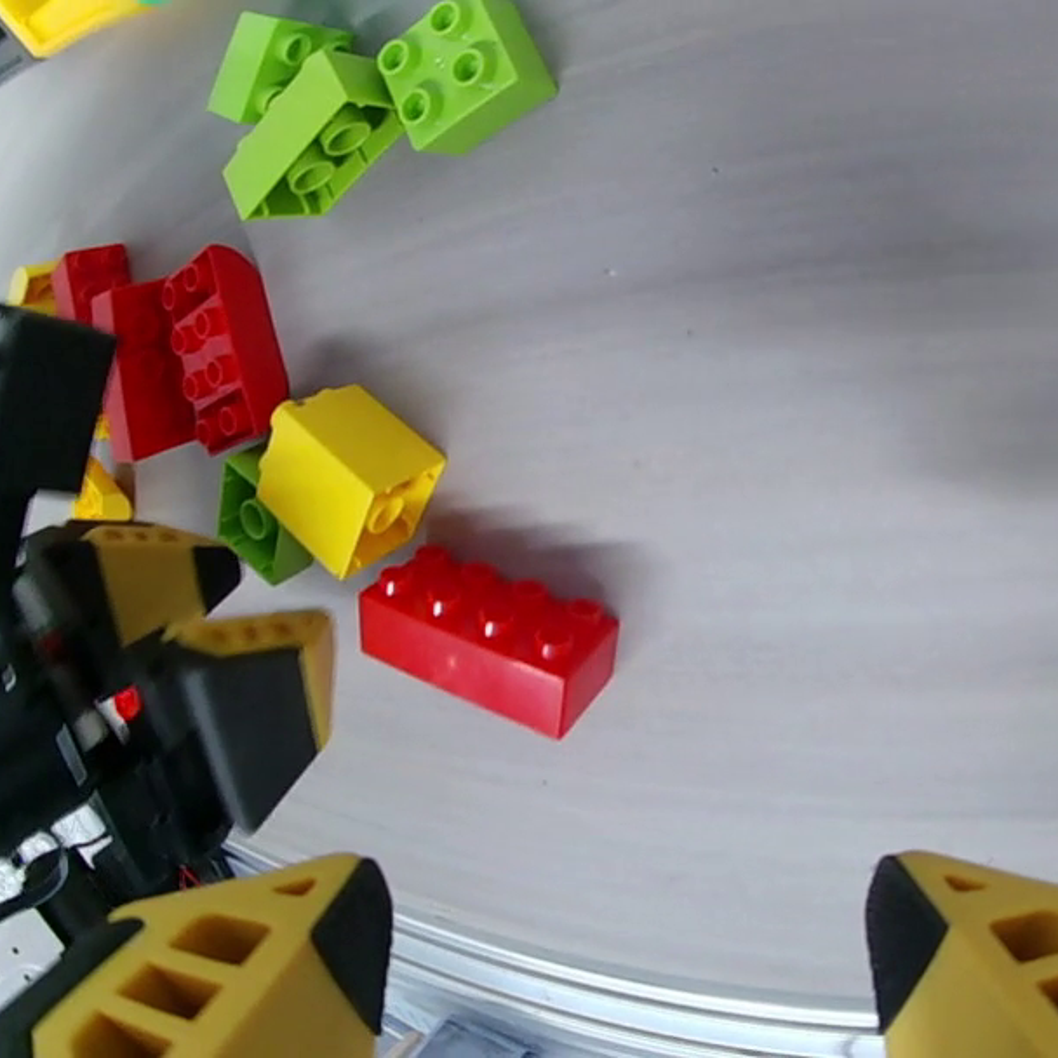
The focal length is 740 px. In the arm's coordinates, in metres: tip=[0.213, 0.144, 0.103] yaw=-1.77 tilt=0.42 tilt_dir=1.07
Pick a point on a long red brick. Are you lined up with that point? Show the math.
Long red brick: at (489, 641)
Spot straight below the gripper: (803, 616)
Gap right in the picture ≈ -0.068 m
Gap up in the picture ≈ -0.007 m
Picture right, in the arm's axes = (cos(yaw), sin(yaw)) = (cos(-1.77), sin(-1.77)) = (-0.198, -0.980)
Picture up, in the arm's axes = (-sin(yaw), cos(yaw)) = (0.980, -0.198)
Move = gap right · picture right + gap up · picture up = -0.068 · (-0.198, -0.980) + (-0.007) · (0.980, -0.198) = (0.007, 0.068) m
Goal = tip + move = (0.213, 0.144) + (0.007, 0.068) = (0.220, 0.212) m
Distance to move = √(0.007² + 0.068²) = 0.068 m
Lined up (within 0.02 m)? 0.068 ≥ 0.02, so no
